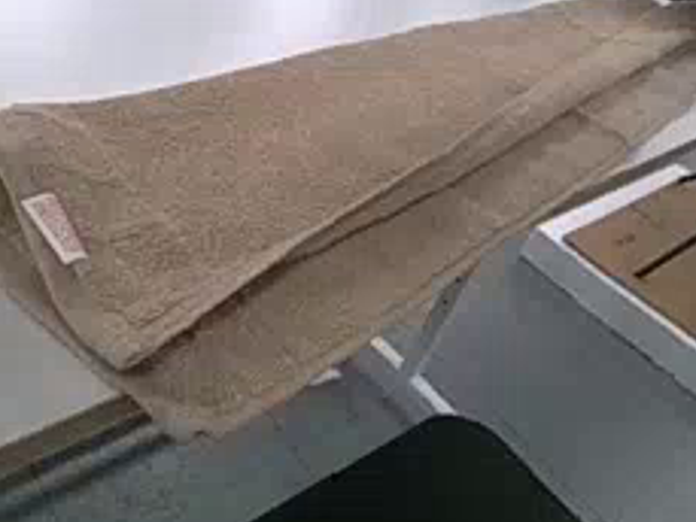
Tell me if pixel (503,207) is beyond 0.7 m from the camera.
=> No
For pixel (220,386) and pixel (490,405), which is farther from the camera? Reply in plain English.
=> Of pixel (220,386) and pixel (490,405), the camera is farther from pixel (490,405).
Tell me the distance from the viewpoint to pixel (387,68). Reply in plain English.
=> As far as I can tell, pixel (387,68) is 0.46 m from the camera.
What's farther from the viewpoint: pixel (484,289) or pixel (503,408)? Reply in plain English.
=> Ranking pixel (484,289) and pixel (503,408) by depth, the farther comes out as pixel (484,289).
